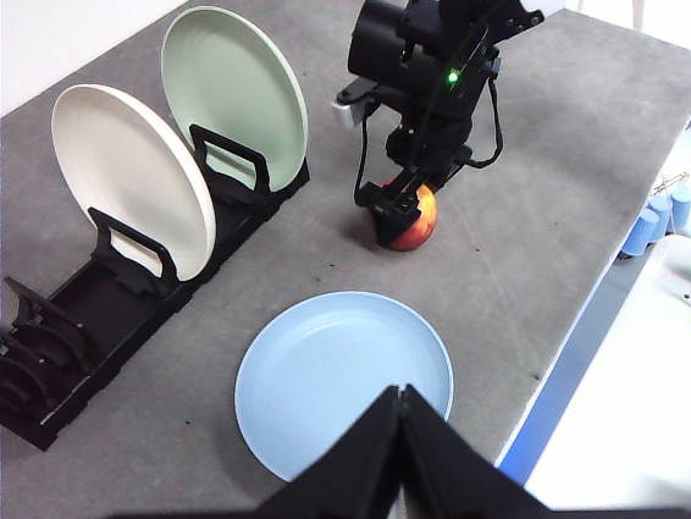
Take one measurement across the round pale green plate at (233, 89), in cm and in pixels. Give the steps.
True size ≈ 18.9 cm
Opposite edges: (161, 50), (308, 132)
Size in the image = √((308 - 161)² + (132 - 50)²) = 168 px
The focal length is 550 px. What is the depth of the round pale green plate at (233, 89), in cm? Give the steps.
Distance = focal length · true size / size in the image = 550 · 18.9 / 168 = 61.9 cm
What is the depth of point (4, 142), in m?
0.73
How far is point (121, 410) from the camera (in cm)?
52.4
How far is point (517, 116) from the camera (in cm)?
75.0
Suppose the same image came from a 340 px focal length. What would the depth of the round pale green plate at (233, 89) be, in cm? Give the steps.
Distance = focal length · true size / size in the image = 340 · 18.9 / 168 = 38.2 cm
